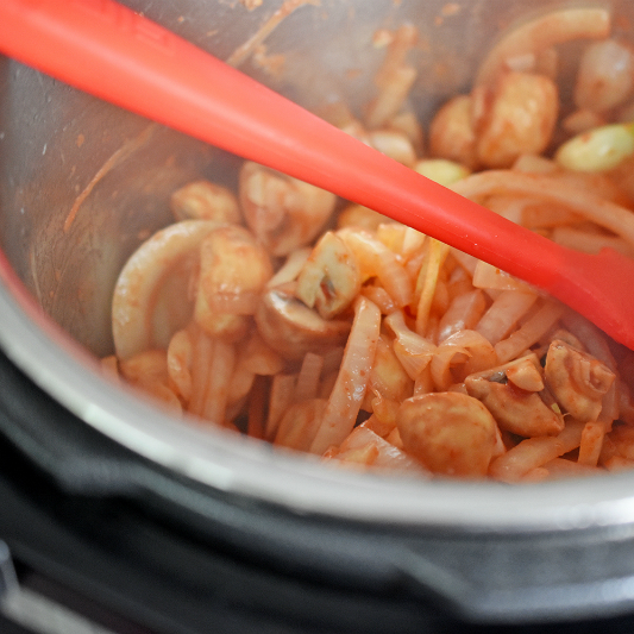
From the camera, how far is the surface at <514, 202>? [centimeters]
about 27.1 centimeters
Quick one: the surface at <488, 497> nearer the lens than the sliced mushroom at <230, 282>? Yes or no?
yes
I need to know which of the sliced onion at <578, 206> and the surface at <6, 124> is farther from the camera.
the sliced onion at <578, 206>
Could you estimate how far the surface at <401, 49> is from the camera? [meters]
about 0.281 meters
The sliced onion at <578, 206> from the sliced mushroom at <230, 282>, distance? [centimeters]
about 8.9 centimeters
